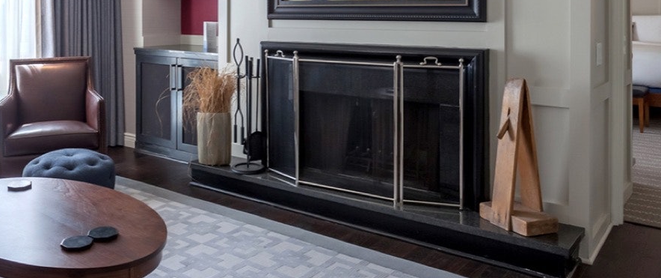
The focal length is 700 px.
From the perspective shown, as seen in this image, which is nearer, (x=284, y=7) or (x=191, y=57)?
(x=284, y=7)

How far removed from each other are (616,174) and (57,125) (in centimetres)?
330

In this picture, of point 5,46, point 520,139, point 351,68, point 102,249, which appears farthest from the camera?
point 5,46

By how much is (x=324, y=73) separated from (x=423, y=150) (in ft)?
2.37

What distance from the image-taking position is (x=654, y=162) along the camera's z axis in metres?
5.69

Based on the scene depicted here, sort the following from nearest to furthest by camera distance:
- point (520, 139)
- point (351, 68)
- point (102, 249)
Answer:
point (102, 249) < point (520, 139) < point (351, 68)

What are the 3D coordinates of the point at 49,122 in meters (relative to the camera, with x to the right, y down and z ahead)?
(-1.89, -0.11, 4.53)

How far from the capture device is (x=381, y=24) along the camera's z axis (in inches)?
154

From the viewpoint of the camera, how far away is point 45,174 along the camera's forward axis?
3554mm

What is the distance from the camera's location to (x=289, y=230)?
3.72m

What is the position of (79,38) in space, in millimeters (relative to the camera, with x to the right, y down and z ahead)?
(-2024, -808, 5450)

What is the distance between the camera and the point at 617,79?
3842 mm

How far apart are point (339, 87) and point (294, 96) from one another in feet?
1.01

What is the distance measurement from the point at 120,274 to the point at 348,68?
2.15 meters

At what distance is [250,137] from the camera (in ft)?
14.3

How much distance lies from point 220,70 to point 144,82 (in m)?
1.19

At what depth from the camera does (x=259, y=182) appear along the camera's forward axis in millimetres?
4190

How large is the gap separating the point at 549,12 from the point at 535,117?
0.50 metres

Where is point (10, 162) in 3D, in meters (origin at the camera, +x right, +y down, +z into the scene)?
(-1.99, 0.15, 4.17)

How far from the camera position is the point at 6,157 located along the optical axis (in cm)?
417

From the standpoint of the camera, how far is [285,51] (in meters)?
4.21

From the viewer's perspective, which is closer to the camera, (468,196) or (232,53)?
(468,196)

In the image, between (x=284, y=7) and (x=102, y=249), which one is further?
(x=284, y=7)
